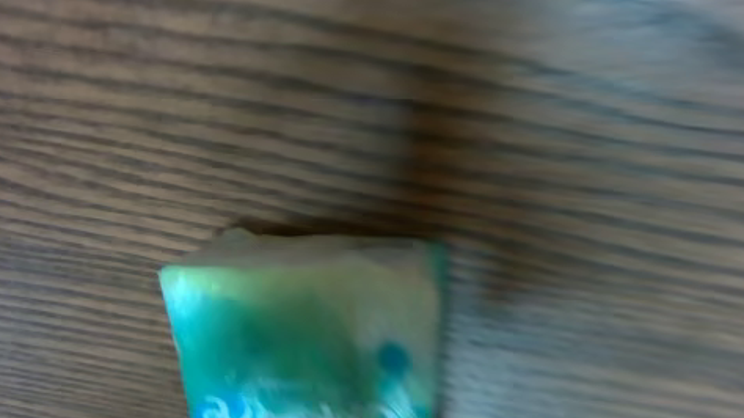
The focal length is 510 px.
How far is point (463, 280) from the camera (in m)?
0.117
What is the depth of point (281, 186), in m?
0.114
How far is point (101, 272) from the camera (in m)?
0.128
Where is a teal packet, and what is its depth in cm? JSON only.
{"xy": [306, 311], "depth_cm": 10.0}
